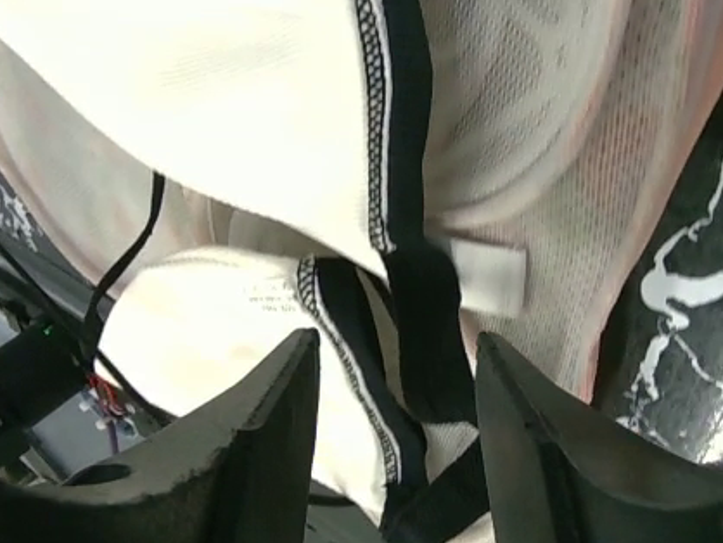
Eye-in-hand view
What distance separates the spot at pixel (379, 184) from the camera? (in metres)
0.167 metres
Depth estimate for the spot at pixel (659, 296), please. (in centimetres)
18.2 centimetres
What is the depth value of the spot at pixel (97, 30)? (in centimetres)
19.1 centimetres
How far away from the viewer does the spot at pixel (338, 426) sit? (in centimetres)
26.8 centimetres
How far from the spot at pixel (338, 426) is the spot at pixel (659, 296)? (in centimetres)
13.7 centimetres
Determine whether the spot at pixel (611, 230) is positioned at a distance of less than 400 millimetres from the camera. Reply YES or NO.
YES
